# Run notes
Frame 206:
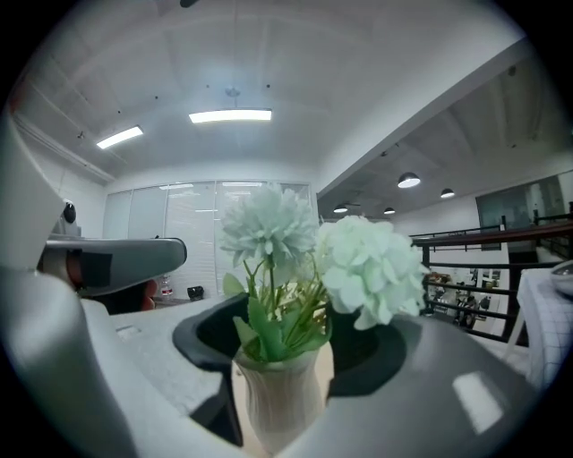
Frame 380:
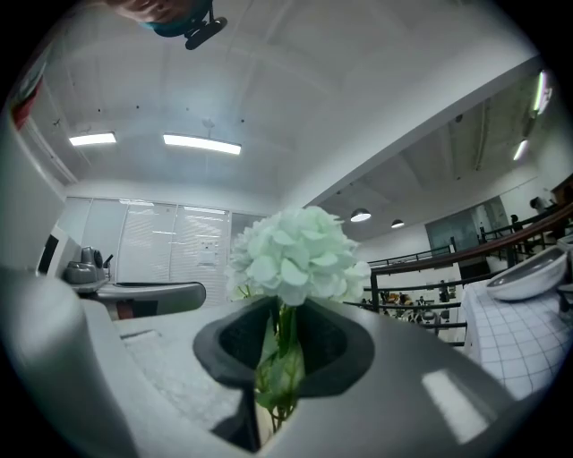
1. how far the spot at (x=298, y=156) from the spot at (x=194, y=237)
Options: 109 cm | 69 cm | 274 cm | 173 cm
274 cm
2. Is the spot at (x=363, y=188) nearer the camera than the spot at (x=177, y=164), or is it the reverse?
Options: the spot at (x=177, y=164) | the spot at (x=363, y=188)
the spot at (x=177, y=164)
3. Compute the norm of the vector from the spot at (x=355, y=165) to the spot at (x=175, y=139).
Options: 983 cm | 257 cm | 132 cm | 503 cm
257 cm
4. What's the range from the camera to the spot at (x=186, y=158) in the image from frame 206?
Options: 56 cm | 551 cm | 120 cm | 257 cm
257 cm
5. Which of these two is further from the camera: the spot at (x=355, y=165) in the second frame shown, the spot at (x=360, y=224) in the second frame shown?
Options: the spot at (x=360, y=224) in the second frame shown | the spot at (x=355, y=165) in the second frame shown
the spot at (x=360, y=224) in the second frame shown
